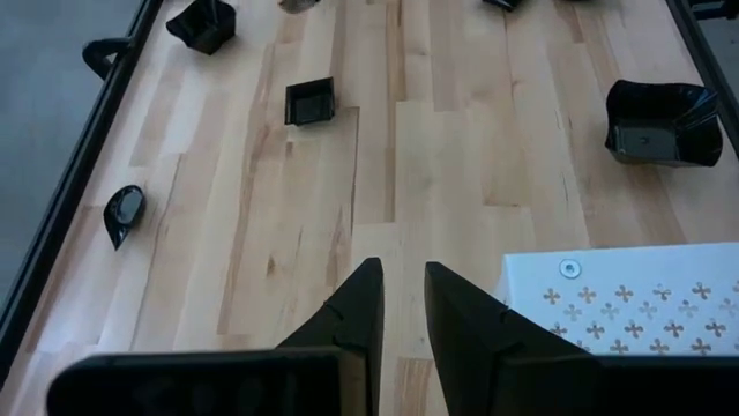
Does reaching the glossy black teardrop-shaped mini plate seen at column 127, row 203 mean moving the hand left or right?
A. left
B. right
A
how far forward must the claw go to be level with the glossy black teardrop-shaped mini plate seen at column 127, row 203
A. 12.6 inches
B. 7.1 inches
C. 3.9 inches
A
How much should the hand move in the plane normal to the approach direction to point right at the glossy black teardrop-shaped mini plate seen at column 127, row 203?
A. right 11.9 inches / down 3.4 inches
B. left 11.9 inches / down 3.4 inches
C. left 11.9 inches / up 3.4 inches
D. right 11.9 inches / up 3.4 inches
B
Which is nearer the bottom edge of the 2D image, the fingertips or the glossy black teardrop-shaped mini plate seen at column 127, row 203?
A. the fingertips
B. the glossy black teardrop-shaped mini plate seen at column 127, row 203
A
